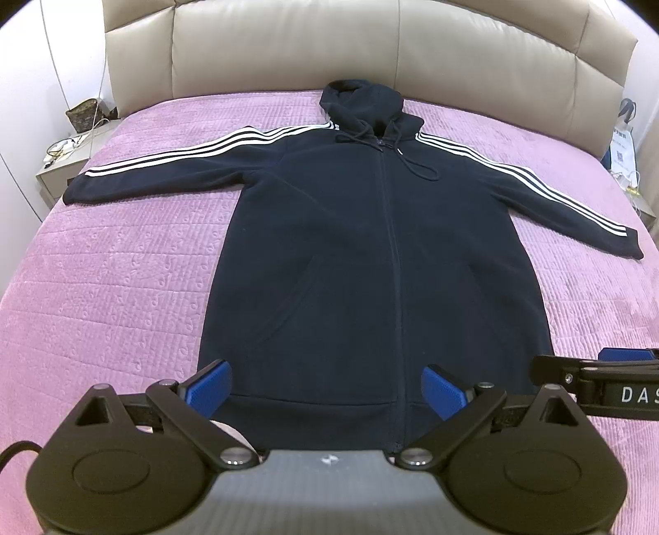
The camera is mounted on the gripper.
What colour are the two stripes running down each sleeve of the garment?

White, but there are three stripes.

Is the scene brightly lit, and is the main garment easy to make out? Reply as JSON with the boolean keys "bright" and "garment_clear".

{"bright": true, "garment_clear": true}

Which is the closer of the two, the surface at (x=512, y=133) or the surface at (x=371, y=301)? Format: JSON

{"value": "surface at (x=371, y=301)"}

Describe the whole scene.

A dark zip-up hooded top is spread out flat on a bed with its arms stretched to either side. The bed has a pink quilted cover and a padded beige headboard, with a bedside table on each side. Black gripper parts with blue pads reach in from the bottom of the view.

Pick the farther one: the dark navy zip hoodie located at (x=350, y=247) or the beige padded headboard located at (x=330, y=45). Format: JSON

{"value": "beige padded headboard"}

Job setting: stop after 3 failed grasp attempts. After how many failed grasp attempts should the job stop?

3 attempts

